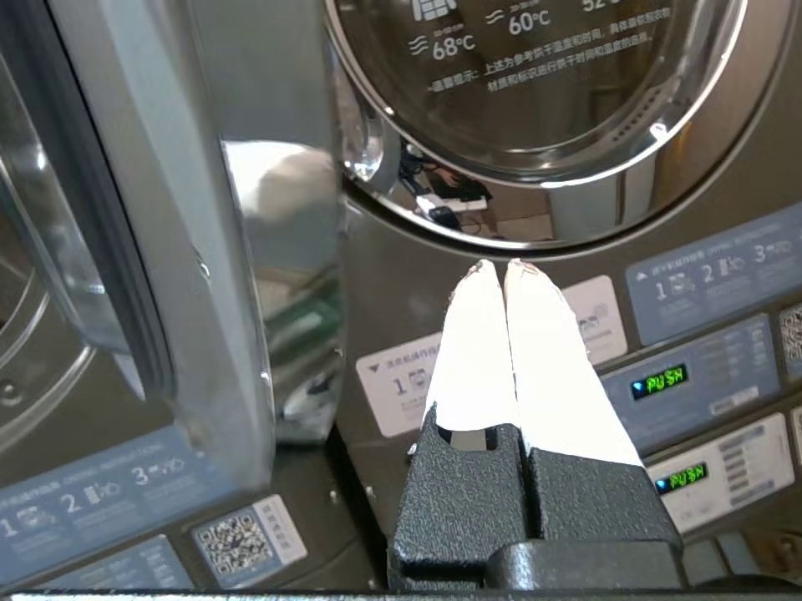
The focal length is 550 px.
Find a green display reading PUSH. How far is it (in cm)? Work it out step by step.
Position in the image: (672, 376)
Edges: (631, 392), (686, 372)
Span in pixels = √((686 - 631)² + (392 - 372)²) = 59 px
Actual span ≈ 7.3 cm
Distance from the camera = focal length × actual span / span in pixels = 550 × 7.3 / 59 = 68.1 cm
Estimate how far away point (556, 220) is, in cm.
57.7
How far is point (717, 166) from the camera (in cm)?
60.6
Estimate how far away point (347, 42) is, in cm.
49.5
